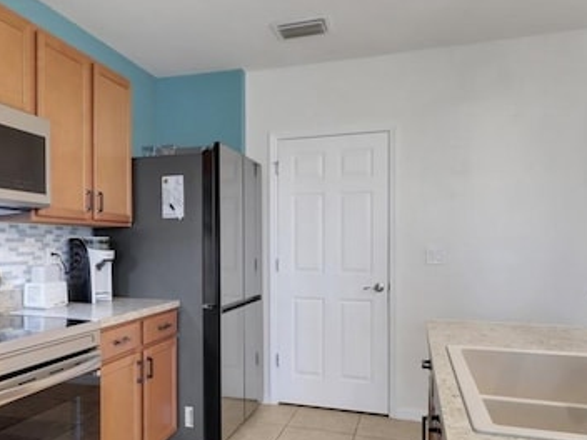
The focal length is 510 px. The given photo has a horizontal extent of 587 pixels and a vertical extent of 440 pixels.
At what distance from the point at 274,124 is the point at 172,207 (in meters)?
1.27

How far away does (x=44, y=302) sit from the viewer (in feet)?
7.91

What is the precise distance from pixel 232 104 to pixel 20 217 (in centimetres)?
208

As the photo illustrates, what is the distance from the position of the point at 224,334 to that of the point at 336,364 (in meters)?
1.11

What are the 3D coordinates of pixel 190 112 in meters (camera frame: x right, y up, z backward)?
(-0.81, 0.82, -3.98)

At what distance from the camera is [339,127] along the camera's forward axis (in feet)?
12.6

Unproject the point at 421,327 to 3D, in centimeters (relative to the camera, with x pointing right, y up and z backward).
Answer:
(85, -75, -365)

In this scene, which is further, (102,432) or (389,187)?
(389,187)

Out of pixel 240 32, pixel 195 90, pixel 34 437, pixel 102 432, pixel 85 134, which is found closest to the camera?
pixel 34 437

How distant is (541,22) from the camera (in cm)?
342

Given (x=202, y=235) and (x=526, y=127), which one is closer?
(x=202, y=235)

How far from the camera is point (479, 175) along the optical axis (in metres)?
3.65

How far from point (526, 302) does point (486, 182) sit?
31.9 inches

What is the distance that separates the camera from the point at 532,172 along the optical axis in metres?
3.59

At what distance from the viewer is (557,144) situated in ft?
11.7

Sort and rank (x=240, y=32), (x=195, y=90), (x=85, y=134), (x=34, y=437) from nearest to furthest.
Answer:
(x=34, y=437)
(x=85, y=134)
(x=240, y=32)
(x=195, y=90)

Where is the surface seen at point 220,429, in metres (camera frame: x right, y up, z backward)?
(-0.44, -1.25, -2.94)

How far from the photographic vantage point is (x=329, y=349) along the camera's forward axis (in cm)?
379

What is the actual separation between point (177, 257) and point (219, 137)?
1316 millimetres

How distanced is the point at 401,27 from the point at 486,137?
3.00 feet

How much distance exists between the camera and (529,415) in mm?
1310

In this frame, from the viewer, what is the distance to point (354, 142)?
382cm

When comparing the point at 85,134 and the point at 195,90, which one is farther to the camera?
the point at 195,90
